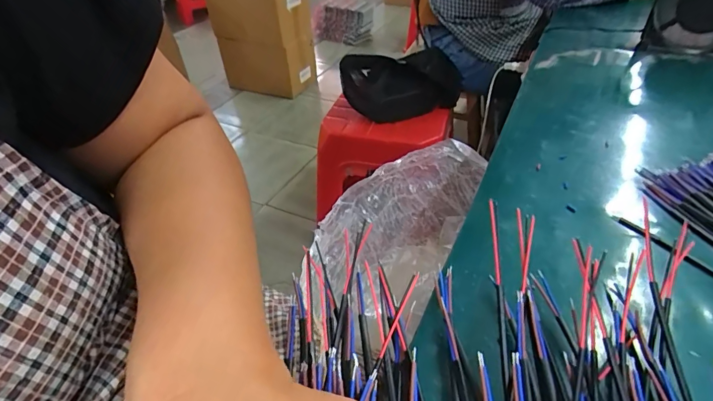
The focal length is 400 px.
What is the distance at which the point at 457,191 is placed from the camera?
0.615m

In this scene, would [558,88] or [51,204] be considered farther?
[558,88]

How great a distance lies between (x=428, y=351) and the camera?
24.4 centimetres

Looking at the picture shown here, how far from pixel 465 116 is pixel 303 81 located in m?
0.937

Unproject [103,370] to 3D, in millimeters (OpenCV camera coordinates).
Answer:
(-136, 92, 214)

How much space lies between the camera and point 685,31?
2.128 feet

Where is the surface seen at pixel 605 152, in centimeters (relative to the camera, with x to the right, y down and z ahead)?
(25.1, -4.8, 40.0)

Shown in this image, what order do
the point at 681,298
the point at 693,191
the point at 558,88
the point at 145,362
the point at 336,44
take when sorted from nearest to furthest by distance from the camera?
the point at 145,362, the point at 681,298, the point at 693,191, the point at 558,88, the point at 336,44

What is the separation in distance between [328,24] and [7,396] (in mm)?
2719

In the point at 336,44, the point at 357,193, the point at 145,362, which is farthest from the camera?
the point at 336,44

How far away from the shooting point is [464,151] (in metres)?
0.572

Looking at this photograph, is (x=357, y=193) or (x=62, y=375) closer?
(x=62, y=375)

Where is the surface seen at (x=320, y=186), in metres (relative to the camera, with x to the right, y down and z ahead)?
(-0.087, -0.035, 0.973)

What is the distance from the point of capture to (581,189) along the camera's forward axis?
0.356 meters

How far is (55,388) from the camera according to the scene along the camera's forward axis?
16.7 centimetres

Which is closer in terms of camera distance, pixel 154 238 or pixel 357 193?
pixel 154 238

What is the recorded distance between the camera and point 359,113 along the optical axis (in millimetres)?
905

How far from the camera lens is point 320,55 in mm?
2702

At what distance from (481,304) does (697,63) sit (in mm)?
558

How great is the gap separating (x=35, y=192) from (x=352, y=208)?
0.495 m

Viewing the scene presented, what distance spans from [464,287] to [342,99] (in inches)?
29.88

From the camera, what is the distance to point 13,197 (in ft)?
0.499

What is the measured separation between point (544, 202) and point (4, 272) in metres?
0.347
